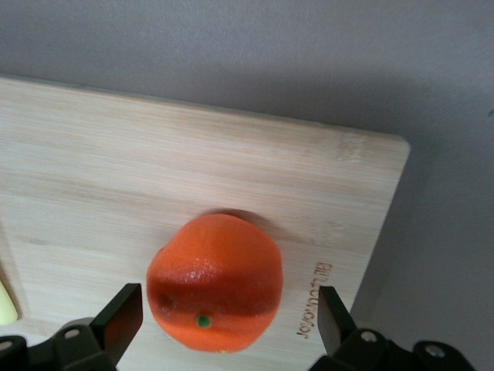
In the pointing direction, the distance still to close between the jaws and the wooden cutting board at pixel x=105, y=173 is 0.9 inches.
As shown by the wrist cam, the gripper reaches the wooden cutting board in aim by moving up.
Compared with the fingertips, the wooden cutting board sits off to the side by 3.0 inches to the left.
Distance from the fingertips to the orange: 1.2 inches.
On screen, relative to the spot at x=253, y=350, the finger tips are higher.
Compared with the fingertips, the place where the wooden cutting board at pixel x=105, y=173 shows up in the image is higher.
